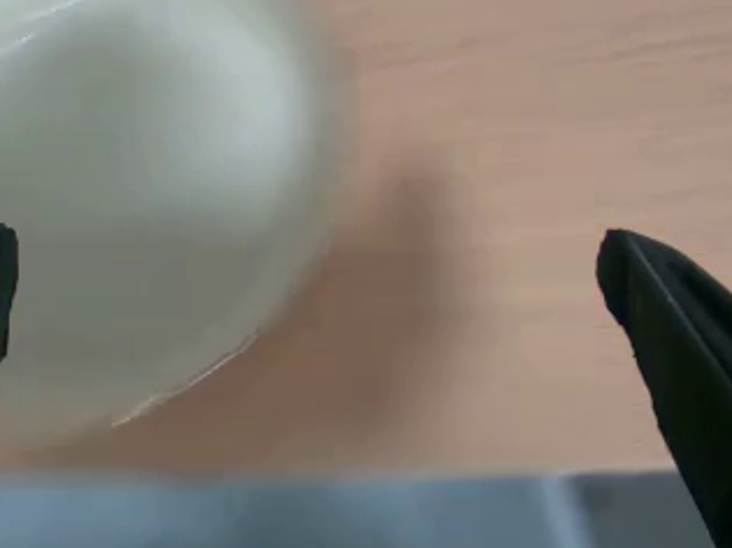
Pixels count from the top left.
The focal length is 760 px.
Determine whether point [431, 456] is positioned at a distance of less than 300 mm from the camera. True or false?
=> True.
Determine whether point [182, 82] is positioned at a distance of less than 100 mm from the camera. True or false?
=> False.
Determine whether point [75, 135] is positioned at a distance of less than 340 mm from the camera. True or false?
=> True.
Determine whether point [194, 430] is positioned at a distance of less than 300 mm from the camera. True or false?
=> True.
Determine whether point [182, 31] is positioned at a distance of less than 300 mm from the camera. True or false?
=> True.
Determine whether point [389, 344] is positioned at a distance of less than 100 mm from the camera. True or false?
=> False.
